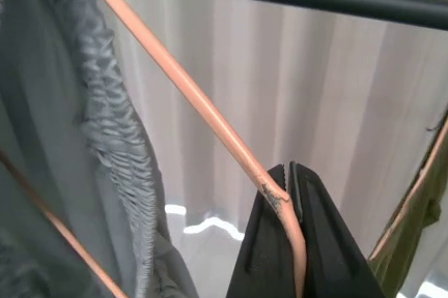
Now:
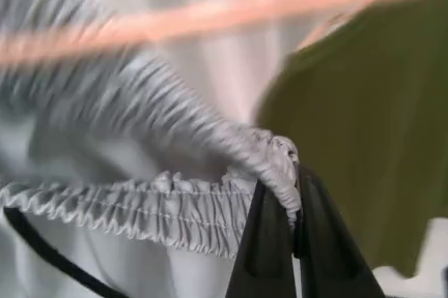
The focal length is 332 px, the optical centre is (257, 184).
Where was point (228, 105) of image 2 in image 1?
[230, 193]
